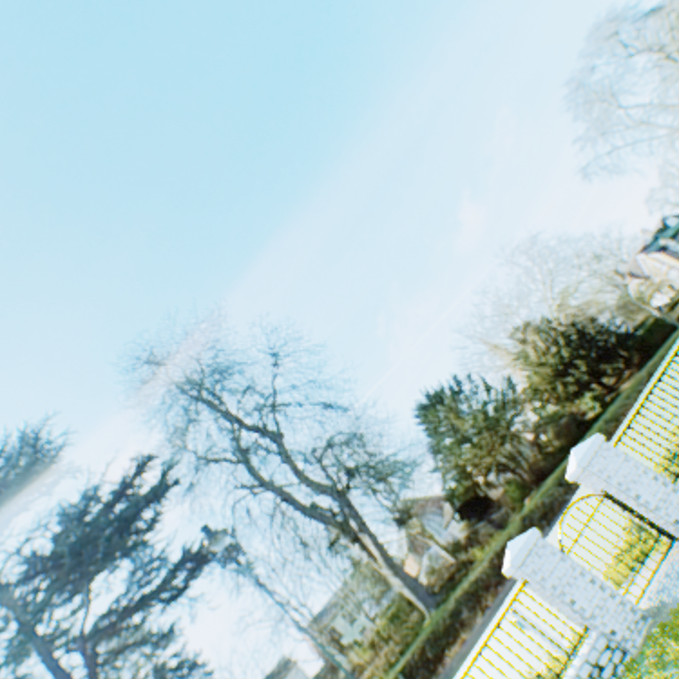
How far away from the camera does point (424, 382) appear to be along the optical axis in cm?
6932

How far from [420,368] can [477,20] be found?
1510 inches

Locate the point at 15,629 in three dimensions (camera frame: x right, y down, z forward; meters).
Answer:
(-31.74, 28.37, 55.37)

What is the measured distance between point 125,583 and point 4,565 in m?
11.9

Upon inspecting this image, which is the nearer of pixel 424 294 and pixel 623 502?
pixel 623 502

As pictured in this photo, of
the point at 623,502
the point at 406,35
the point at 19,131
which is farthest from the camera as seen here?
the point at 406,35

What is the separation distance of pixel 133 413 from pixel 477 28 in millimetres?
56718

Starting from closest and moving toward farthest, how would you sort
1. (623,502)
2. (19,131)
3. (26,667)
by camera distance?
(623,502) < (26,667) < (19,131)

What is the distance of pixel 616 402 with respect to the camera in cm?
6414

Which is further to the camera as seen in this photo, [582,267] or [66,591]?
[582,267]

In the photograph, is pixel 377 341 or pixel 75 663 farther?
pixel 377 341

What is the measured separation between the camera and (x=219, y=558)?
6357 centimetres

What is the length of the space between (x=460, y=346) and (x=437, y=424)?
966 cm

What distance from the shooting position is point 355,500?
67.1m

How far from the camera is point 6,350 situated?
61.0m

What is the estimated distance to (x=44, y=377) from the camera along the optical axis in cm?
6237

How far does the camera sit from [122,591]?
2376 inches

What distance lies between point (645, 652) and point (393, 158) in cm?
6492

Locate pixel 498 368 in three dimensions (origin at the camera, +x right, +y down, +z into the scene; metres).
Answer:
(18.61, 3.45, 68.15)

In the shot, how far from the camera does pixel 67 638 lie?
5703 centimetres

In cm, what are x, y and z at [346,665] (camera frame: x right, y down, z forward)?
(73, 3454, 6044)

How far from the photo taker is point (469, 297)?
68882 mm

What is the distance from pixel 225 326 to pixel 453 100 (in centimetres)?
3668
